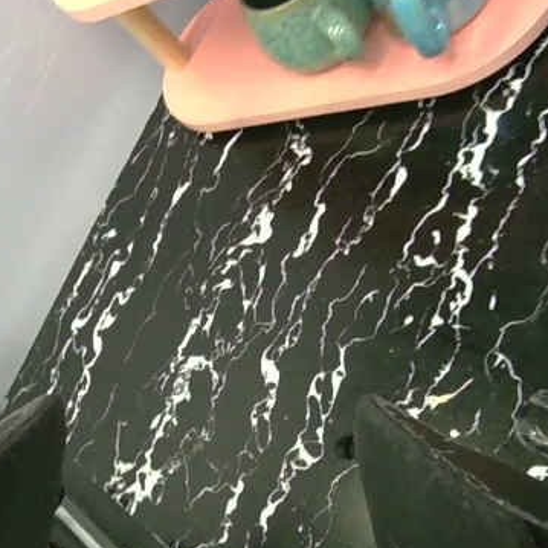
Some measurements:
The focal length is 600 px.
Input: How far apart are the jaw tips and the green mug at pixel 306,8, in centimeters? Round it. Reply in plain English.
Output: Measured from the fingertips, the green mug at pixel 306,8 is 42 centimeters away.
